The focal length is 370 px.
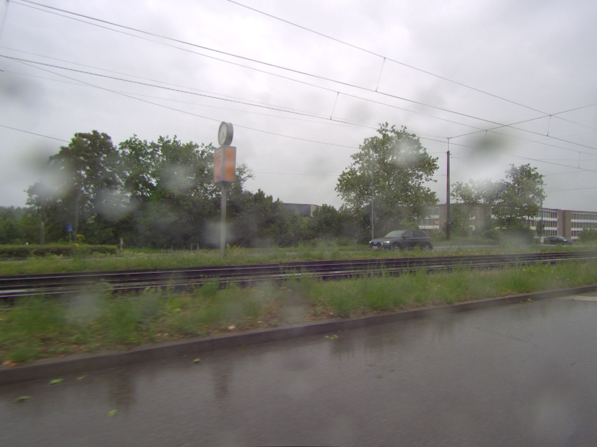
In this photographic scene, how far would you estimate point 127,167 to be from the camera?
37767mm

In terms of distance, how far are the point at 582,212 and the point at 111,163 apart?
130 ft

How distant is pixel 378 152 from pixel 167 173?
75.0 ft

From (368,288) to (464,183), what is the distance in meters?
48.9

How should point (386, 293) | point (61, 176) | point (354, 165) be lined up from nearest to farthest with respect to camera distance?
point (386, 293), point (61, 176), point (354, 165)

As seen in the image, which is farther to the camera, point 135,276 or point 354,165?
point 354,165

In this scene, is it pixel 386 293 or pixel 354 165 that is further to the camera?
pixel 354 165

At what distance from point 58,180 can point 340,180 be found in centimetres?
2980

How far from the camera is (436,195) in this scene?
40.7 meters

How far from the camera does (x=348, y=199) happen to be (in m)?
43.2

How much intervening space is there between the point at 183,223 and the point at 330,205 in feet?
66.8

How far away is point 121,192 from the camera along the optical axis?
41764 mm

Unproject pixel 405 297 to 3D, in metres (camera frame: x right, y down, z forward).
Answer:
(1.89, 1.25, 6.49)

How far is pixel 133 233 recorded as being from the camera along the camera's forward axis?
37.5 metres

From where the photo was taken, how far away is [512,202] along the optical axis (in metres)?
53.6

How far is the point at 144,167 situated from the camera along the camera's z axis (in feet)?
149

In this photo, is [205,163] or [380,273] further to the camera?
[205,163]

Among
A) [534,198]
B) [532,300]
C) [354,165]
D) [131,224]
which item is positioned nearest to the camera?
[532,300]

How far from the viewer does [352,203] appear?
4244 centimetres

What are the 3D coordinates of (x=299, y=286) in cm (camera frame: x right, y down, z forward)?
(2, 114, 688)

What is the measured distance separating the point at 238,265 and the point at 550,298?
9.48 m

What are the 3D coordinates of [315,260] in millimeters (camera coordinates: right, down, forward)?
(700, 1483, 15198)

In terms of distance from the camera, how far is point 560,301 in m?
7.69
